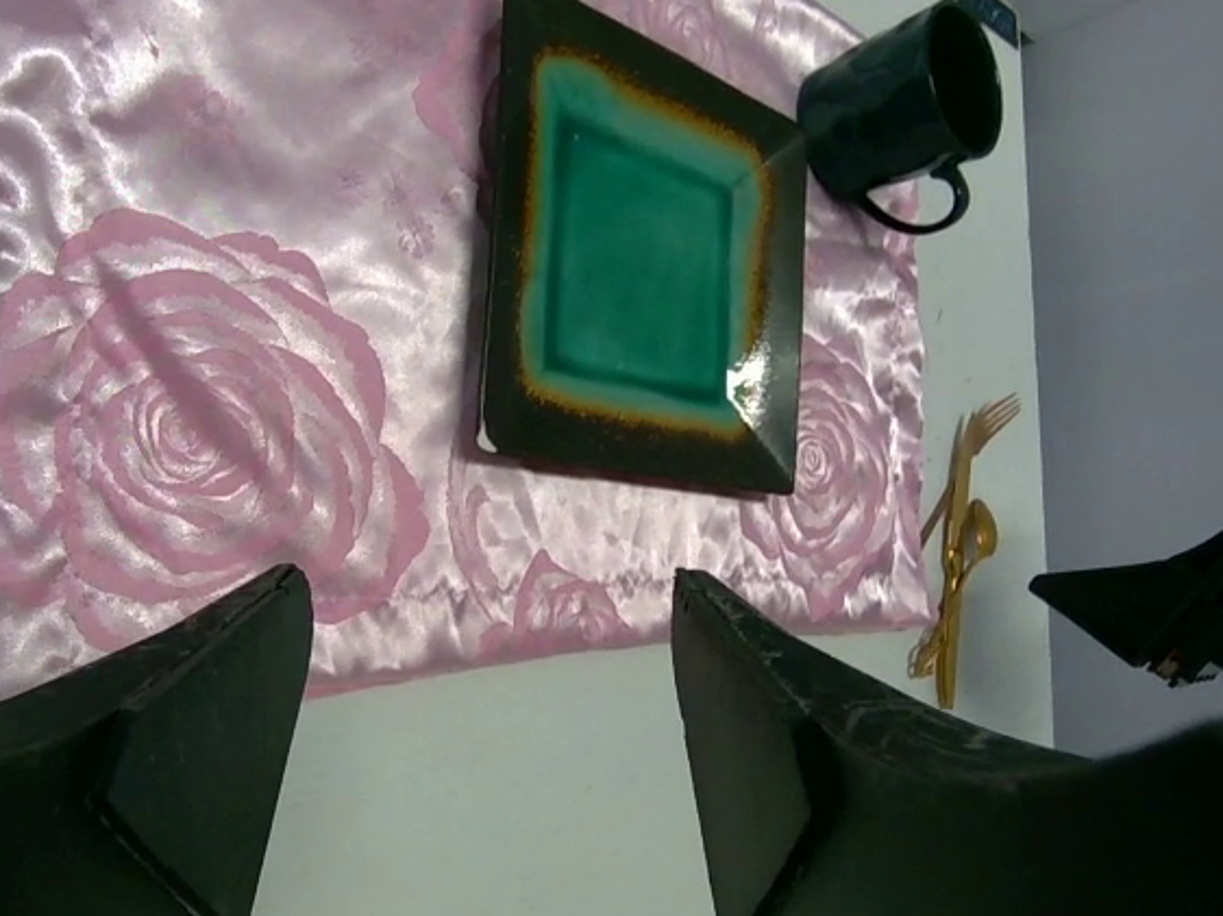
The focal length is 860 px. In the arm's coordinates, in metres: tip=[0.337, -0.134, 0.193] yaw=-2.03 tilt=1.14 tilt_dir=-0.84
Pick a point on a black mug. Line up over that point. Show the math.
Black mug: pixel (906, 107)
Spot straight below the gripper: (177, 585)
Gap right in the image: about 0.350 m
Gap up in the image: about 0.263 m
Image right, in the arm's axes = (cos(yaw), sin(yaw)) = (cos(-2.03), sin(-2.03)) = (-0.443, -0.896)
Image up, in the arm's axes = (-sin(yaw), cos(yaw)) = (0.896, -0.443)
Move = gap right * image right + gap up * image up = 0.350 * (-0.443, -0.896) + 0.263 * (0.896, -0.443) = (0.081, -0.430) m
New position = tip + move = (0.337, -0.134) + (0.081, -0.430) = (0.418, -0.564) m
Distance to move = sqrt(0.081^2 + (-0.430)^2) = 0.438 m
Lined up before the move (within 0.02 m)? 0.438 >= 0.02, so no
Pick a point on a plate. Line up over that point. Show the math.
Plate: pixel (649, 209)
Spot straight below the gripper: (177, 585)
Gap right in the image: about 0.213 m
Gap up in the image: about 0.186 m
Image right, in the arm's axes = (cos(yaw), sin(yaw)) = (cos(-2.03), sin(-2.03)) = (-0.443, -0.896)
Image up, in the arm's axes = (-sin(yaw), cos(yaw)) = (0.896, -0.443)
Move = gap right * image right + gap up * image up = 0.213 * (-0.443, -0.896) + 0.186 * (0.896, -0.443) = (0.072, -0.273) m
New position = tip + move = (0.337, -0.134) + (0.072, -0.273) = (0.409, -0.407) m
Distance to move = sqrt(0.072^2 + (-0.273)^2) = 0.282 m
Lined up before the move (within 0.02 m)? 0.282 >= 0.02, so no
